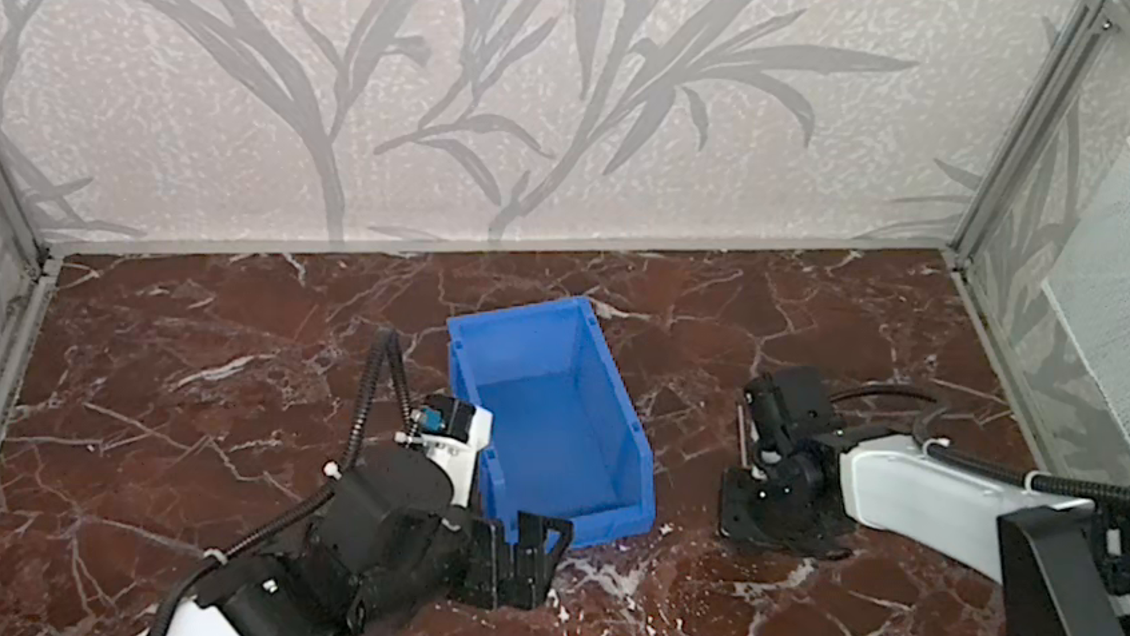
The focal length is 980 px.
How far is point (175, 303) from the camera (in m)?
1.188
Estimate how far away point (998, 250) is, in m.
1.228
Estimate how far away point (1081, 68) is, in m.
1.043
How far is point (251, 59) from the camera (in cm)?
107.3
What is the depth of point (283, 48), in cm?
106.0
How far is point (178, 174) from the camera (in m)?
1.189
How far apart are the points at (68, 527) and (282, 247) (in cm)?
43.1
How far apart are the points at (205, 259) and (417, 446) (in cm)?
64.5
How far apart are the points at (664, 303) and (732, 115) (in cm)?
23.2
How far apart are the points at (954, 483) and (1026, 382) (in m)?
0.676
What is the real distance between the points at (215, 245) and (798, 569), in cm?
78.5
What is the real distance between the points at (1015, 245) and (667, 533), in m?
0.595
